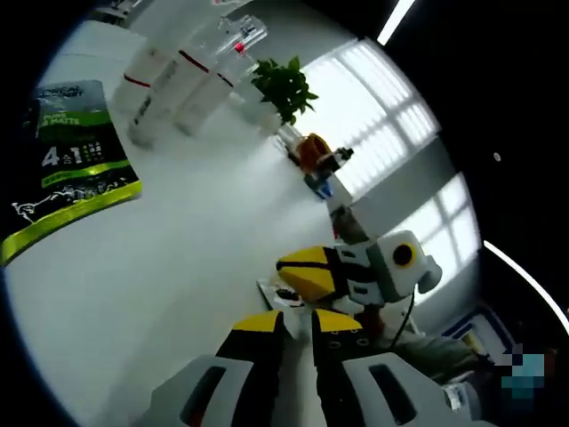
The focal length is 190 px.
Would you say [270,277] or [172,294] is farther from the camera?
[270,277]

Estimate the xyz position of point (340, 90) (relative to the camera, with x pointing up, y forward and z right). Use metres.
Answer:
(1.635, 1.823, 0.575)

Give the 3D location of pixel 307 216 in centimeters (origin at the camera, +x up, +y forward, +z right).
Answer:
(1.8, 43.4, 3.1)

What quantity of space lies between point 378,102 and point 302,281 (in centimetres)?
253.9

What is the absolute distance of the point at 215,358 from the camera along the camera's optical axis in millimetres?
55

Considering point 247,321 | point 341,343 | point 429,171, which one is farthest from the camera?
point 429,171

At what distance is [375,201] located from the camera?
2.231m

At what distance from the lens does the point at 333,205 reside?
2347 millimetres

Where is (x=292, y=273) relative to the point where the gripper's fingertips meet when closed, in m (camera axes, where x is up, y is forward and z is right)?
(0.013, 0.018, 0.001)

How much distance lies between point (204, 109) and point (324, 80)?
2338 millimetres

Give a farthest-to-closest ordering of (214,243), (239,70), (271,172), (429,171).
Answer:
(429,171) > (271,172) > (239,70) > (214,243)

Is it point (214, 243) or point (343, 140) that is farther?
point (343, 140)

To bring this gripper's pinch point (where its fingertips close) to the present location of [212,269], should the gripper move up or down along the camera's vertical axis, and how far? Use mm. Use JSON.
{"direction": "up", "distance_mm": 20}

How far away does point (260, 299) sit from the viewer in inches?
5.43

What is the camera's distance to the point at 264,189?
303mm

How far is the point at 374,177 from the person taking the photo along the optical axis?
2194mm

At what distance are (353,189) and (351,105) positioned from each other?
108.6 cm

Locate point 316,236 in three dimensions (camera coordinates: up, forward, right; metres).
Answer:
(-0.025, 0.403, 0.050)

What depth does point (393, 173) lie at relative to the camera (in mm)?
2103

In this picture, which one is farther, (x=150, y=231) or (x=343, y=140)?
(x=343, y=140)

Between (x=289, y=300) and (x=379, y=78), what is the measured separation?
2708mm

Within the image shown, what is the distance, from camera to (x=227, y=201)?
18.4 cm

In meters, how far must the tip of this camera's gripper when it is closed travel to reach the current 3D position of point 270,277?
0.047

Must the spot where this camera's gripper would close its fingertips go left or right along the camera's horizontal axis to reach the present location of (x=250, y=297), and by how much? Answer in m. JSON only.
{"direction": "left", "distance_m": 0.029}

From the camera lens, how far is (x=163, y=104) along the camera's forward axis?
0.095m

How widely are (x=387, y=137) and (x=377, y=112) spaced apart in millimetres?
345

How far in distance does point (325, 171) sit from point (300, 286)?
0.696m
